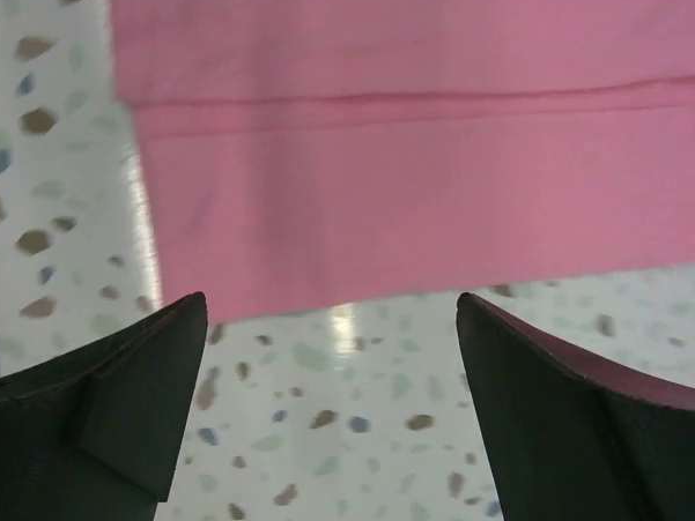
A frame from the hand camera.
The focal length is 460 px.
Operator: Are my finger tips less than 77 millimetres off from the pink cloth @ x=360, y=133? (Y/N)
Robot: N.
